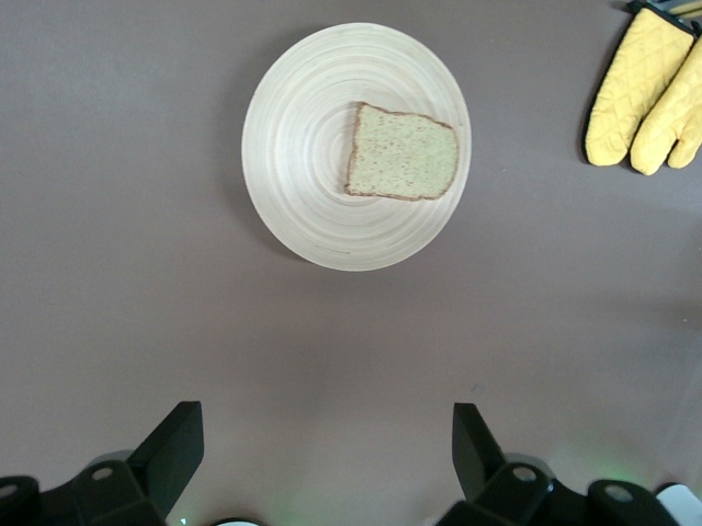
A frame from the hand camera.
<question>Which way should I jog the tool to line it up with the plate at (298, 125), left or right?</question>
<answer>left</answer>
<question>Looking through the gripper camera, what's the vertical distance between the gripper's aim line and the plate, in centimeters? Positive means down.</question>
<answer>-20.7</answer>
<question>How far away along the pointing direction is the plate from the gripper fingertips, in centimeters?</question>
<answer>38.3</answer>
